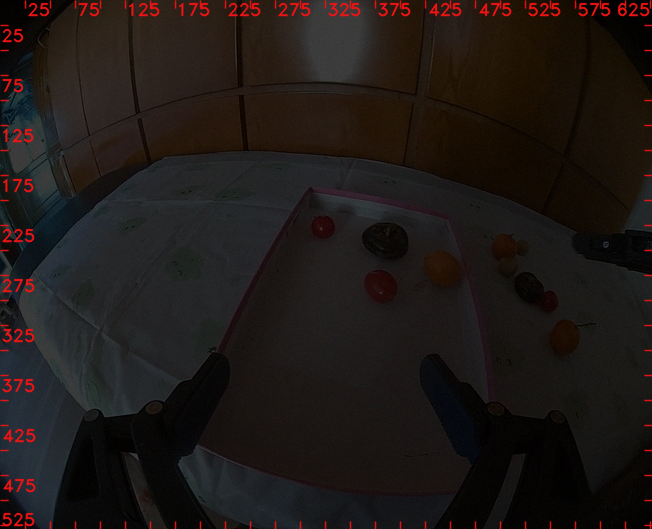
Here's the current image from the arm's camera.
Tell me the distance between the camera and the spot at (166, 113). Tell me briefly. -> 46.2 centimeters, roughly.
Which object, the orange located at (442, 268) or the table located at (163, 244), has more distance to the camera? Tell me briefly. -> The farther one is the table.
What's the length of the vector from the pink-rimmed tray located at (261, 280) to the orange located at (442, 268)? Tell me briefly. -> approx 16.7 centimeters
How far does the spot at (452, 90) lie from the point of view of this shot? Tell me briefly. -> Approximately 32.6 centimeters.
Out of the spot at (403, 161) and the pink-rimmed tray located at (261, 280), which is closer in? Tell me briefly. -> The pink-rimmed tray located at (261, 280), I think.
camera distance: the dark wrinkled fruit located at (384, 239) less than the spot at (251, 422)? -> no
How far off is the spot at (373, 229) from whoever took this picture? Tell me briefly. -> The depth is 25.4 centimeters.
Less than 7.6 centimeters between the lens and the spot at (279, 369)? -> no
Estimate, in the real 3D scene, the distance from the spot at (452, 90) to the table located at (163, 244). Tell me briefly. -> About 56.4 centimeters.
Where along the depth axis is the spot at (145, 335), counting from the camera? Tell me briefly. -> Its depth is about 18.4 centimeters.
